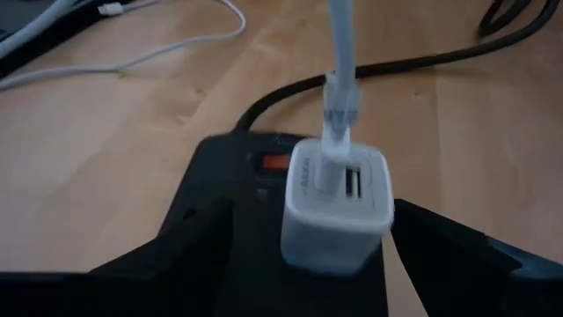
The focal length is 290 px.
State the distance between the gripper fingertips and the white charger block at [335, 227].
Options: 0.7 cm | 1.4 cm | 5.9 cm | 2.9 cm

2.9 cm

